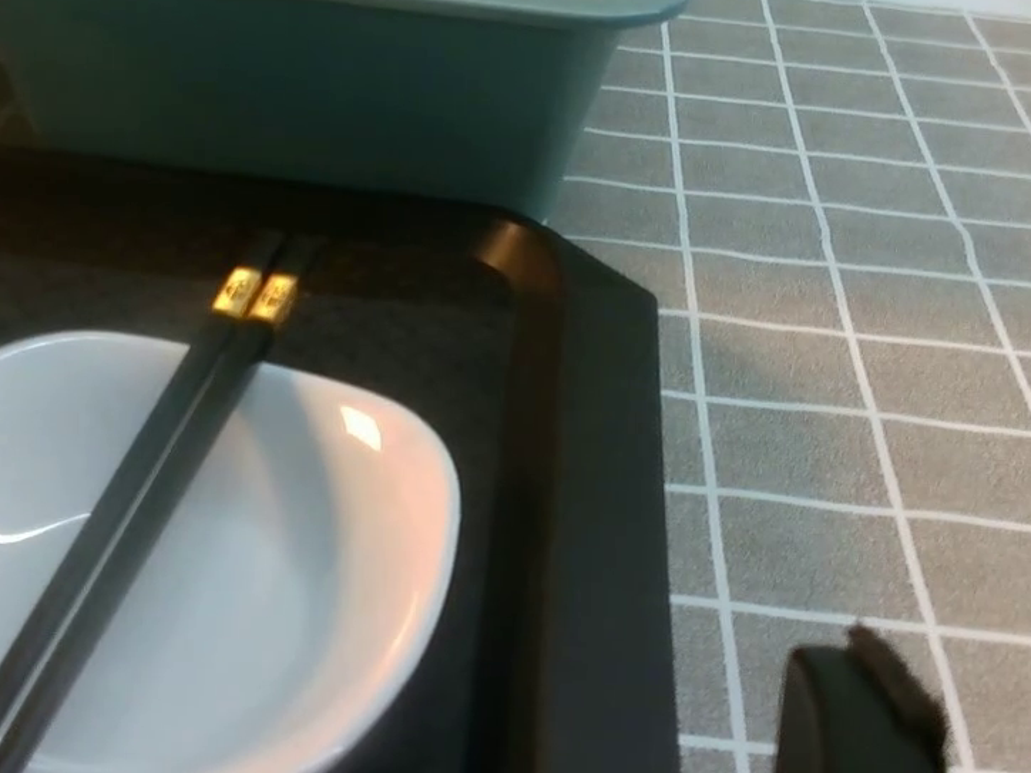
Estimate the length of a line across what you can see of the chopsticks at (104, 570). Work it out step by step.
Physical span: about 1.4 cm
Endpoints: (68, 550), (130, 586)
Apparent span = sqrt((130 - 68)^2 + (586 - 550)^2) = 72 px
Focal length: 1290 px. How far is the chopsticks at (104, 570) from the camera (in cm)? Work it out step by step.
Depth = focal length * physical span / apparent span = 1290 * 1.4 / 72 = 25.1 cm
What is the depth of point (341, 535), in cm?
28.6
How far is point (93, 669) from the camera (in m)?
0.262
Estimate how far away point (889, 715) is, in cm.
9.5
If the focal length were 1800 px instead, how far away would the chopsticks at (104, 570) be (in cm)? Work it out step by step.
Depth = focal length * physical span / apparent span = 1800 * 1.4 / 72 = 35.0 cm
